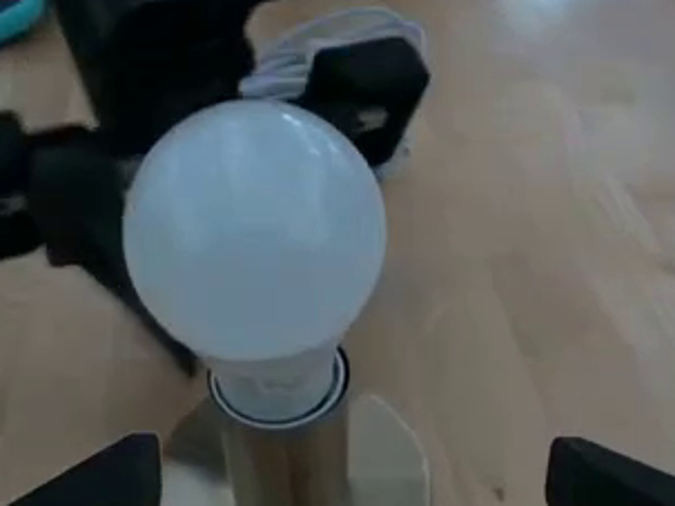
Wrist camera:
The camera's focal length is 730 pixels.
### Tell me the width of the bulb in the real world.
A: 0.054 m
B: 0.085 m
C: 0.133 m
A

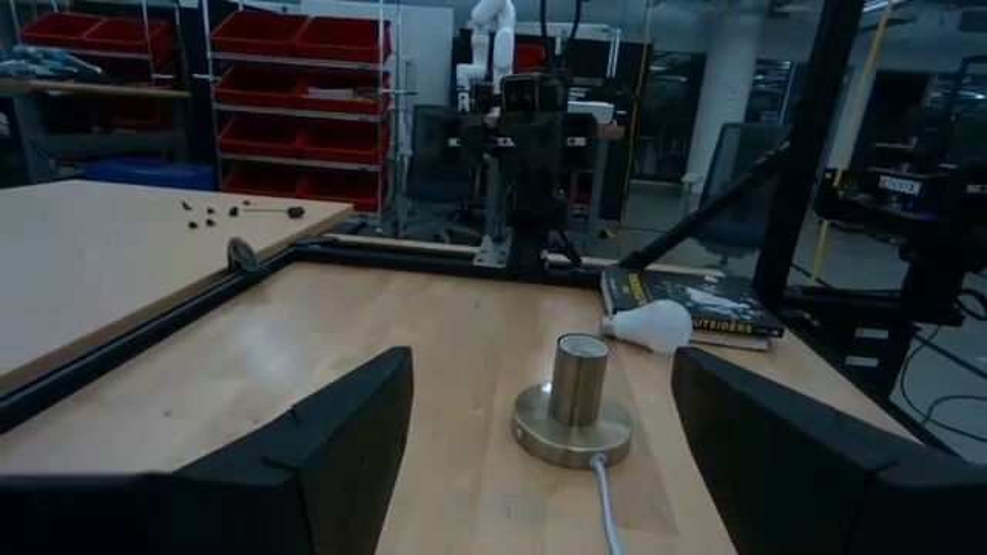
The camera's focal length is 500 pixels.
### Tell me the width of the lightbulb in the real world.
A: 0.051 m
B: 0.026 m
C: 0.100 m
D: 0.196 m
A

